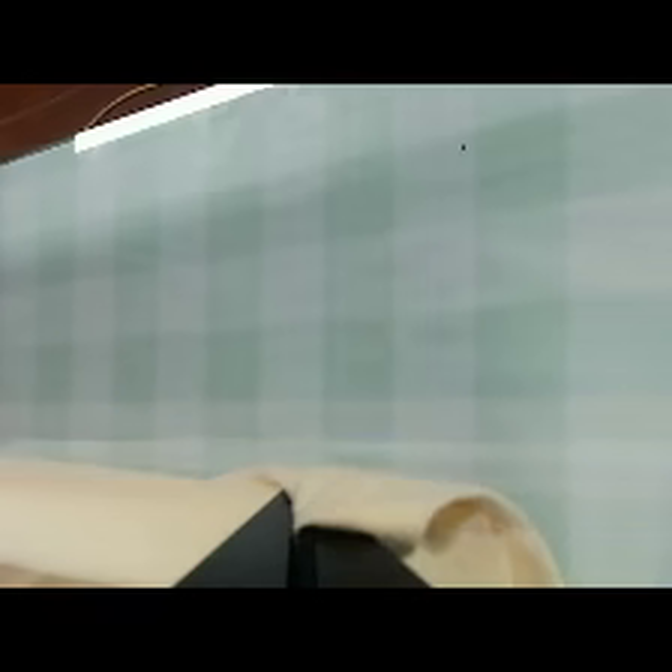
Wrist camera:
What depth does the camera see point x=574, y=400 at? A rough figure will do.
275 mm.

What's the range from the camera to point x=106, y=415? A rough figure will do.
432 mm.

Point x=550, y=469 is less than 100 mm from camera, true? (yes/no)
No.

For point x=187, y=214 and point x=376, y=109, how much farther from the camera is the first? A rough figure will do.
61 mm.

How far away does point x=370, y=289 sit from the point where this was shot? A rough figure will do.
328 mm.

